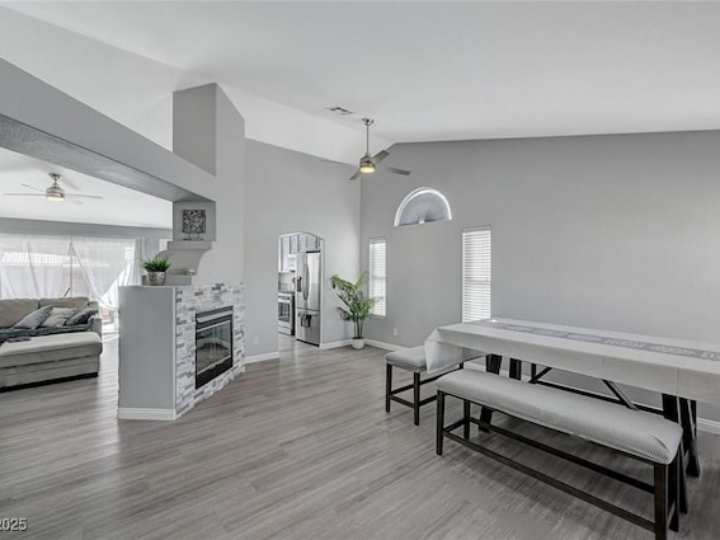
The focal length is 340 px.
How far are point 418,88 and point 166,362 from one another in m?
3.54

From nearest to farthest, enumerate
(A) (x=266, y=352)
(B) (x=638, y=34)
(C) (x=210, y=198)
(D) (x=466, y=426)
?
(B) (x=638, y=34) < (D) (x=466, y=426) < (C) (x=210, y=198) < (A) (x=266, y=352)

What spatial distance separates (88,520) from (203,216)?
9.77 ft

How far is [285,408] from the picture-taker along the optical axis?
3627mm

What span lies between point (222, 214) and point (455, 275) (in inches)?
131

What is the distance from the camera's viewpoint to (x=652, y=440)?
1801 mm

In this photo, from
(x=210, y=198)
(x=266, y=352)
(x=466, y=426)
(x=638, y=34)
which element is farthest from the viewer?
(x=266, y=352)

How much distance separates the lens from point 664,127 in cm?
322

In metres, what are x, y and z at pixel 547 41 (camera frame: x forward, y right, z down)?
(2.10, 1.16, -1.41)

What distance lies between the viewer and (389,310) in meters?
6.12

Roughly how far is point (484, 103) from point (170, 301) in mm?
3613

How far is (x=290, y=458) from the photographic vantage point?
2.68 metres

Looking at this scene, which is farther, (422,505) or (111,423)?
(111,423)

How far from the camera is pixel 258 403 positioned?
3762 millimetres

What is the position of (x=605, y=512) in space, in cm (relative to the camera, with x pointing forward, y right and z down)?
(210, 152, 151)

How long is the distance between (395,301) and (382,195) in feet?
6.41

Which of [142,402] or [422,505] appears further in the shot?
[142,402]

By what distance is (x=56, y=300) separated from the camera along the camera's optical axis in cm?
593

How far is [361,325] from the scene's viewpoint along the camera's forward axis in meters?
6.47

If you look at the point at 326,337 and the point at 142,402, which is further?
the point at 326,337

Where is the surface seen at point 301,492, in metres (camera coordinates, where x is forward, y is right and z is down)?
(2.27, -0.39, 1.49)

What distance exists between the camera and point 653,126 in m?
3.22

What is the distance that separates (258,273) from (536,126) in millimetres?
4258
